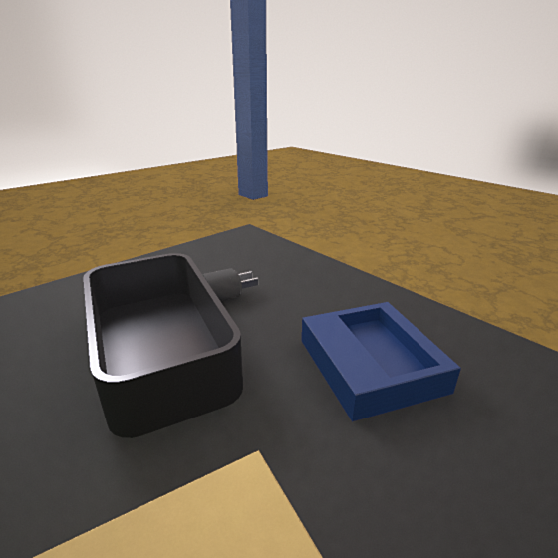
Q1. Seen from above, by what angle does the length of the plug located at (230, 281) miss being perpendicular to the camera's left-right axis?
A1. around 63°

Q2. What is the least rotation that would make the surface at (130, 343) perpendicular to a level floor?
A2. around 90°

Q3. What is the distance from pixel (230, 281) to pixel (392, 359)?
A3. around 13.5 cm

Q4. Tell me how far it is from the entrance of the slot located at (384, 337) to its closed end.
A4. around 1.0 cm

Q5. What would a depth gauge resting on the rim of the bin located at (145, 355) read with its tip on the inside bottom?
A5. around 3.4 cm

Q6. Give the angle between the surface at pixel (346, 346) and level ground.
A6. around 0°

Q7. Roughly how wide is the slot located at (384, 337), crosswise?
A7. around 3.3 cm

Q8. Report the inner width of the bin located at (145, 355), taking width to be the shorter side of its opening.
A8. around 6.8 cm

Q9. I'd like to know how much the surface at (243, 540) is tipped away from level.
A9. around 0°

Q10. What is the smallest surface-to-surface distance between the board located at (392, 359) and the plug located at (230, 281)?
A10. around 7.0 cm

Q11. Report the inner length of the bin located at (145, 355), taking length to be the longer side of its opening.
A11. around 12.6 cm

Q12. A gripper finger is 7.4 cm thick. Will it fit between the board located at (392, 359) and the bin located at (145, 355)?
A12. no

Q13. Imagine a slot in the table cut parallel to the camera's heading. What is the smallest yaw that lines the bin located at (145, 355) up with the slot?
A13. around 26°

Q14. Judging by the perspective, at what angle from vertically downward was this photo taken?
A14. around 62°

